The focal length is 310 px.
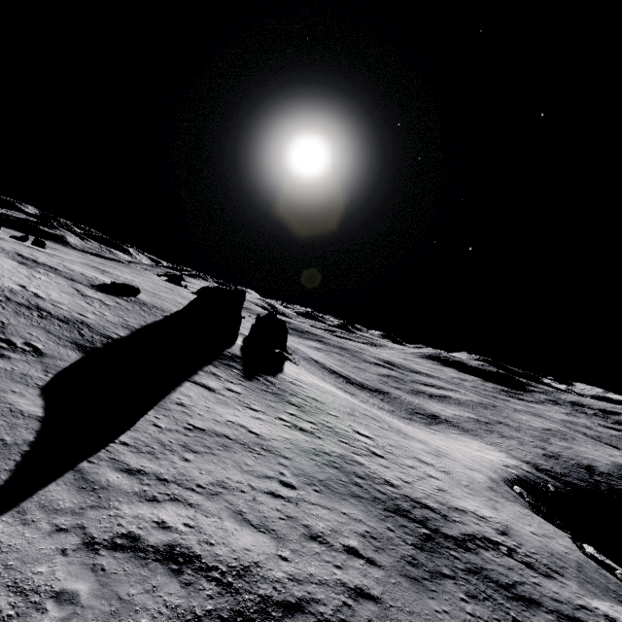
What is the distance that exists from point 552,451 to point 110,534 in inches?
3694

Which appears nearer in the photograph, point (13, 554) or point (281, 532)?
point (13, 554)

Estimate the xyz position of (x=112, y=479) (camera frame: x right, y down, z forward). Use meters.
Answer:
(-5.99, 5.08, 9.37)

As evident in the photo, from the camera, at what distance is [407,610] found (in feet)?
28.7

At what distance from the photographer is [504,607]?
34.0 feet

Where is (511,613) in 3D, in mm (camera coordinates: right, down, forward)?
(6599, 9955, 10227)

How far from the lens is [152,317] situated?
31.0m

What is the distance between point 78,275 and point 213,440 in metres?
33.3

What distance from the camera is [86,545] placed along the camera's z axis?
23.5 feet

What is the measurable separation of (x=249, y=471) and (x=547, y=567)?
46.5ft

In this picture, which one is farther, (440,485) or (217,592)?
(440,485)

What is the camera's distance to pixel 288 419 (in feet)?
64.1

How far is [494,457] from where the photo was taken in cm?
5338

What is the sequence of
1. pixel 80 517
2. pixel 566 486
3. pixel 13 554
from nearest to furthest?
pixel 13 554
pixel 80 517
pixel 566 486

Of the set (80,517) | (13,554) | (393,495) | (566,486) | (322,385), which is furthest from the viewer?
(566,486)

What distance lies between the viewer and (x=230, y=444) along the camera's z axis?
45.6ft

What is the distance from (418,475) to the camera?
18688 millimetres

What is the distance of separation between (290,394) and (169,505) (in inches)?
647

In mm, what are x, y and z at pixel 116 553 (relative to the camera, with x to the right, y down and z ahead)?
(-4540, 5650, 7246)

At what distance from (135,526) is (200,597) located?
258cm

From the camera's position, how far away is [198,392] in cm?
1845

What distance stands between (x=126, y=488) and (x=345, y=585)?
6.94 metres

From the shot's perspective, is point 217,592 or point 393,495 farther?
point 393,495
